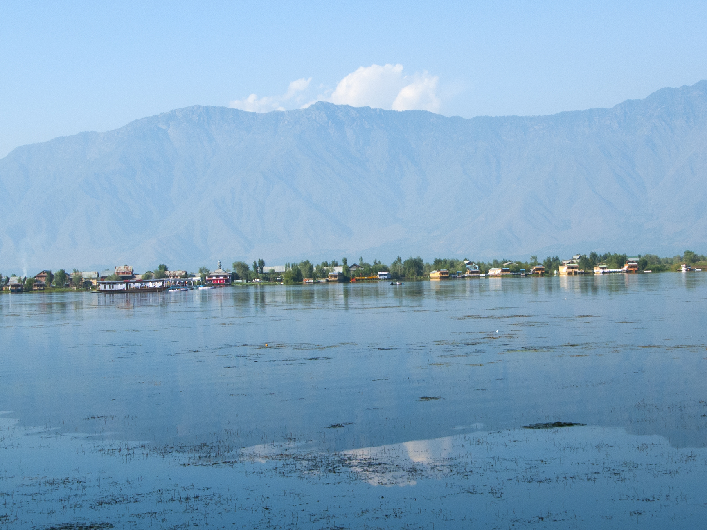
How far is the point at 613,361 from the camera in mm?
49107

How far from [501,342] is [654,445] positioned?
33.8 m

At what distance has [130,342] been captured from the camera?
75.3 meters

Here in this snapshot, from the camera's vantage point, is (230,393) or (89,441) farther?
(230,393)

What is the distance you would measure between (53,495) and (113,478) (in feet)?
6.47

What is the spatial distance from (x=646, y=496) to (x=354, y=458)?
8.60 m

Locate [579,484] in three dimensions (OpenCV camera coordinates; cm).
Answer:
(530, 512, 2445)

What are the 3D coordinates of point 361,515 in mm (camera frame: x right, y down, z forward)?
(200, 5347, 22637)

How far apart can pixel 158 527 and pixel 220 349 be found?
4475cm

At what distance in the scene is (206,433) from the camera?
34.1 m

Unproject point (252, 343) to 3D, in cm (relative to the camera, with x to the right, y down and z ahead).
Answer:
(-668, 523, 7019)

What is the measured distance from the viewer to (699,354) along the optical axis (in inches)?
1988

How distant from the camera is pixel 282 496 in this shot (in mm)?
24763

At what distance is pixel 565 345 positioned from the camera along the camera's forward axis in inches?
2294

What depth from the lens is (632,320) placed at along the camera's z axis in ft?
253

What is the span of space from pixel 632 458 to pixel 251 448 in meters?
11.0

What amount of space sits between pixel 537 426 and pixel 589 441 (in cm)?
310

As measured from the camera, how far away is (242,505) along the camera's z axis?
24062 mm

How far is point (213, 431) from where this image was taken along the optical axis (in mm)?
34468
